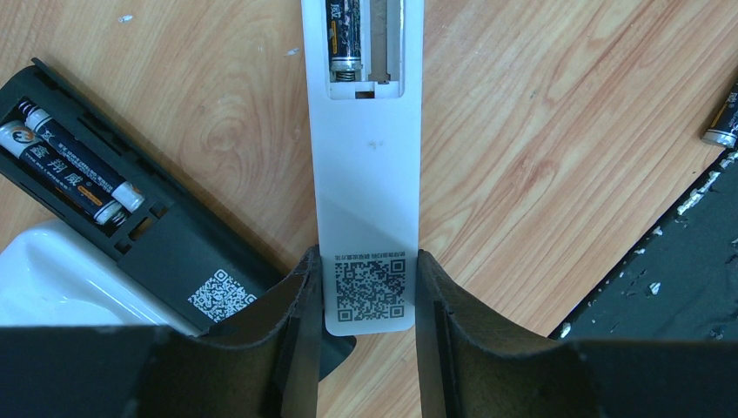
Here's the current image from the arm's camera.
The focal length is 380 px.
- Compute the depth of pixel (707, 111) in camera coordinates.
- 0.145 m from the camera.
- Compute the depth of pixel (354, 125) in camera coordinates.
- 0.114 m from the camera.
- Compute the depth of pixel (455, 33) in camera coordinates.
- 0.130 m from the camera.
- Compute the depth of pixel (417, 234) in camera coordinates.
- 0.130 m from the camera.
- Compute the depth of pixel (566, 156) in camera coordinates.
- 0.148 m from the camera.
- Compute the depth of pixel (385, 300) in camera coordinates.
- 0.136 m from the camera.
